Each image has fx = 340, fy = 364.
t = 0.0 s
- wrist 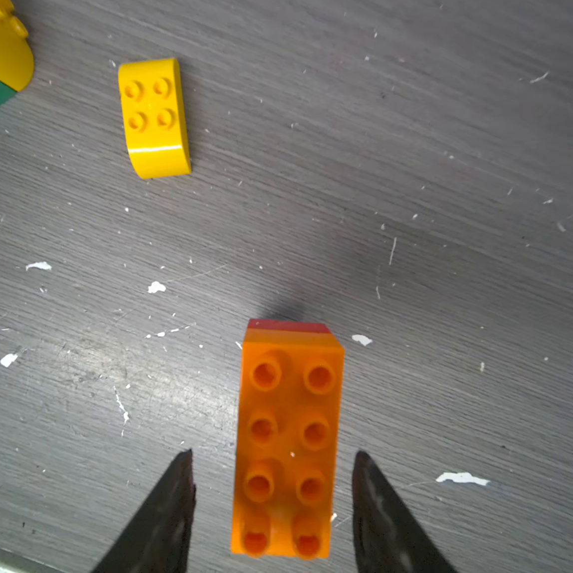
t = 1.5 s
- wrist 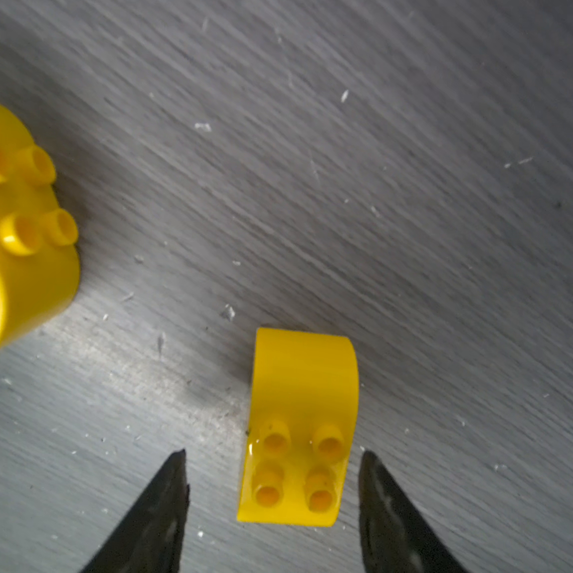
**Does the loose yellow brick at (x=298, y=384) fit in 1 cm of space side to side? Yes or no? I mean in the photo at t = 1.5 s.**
no

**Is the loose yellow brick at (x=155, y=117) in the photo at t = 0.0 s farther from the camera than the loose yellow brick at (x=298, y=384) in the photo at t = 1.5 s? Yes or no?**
yes

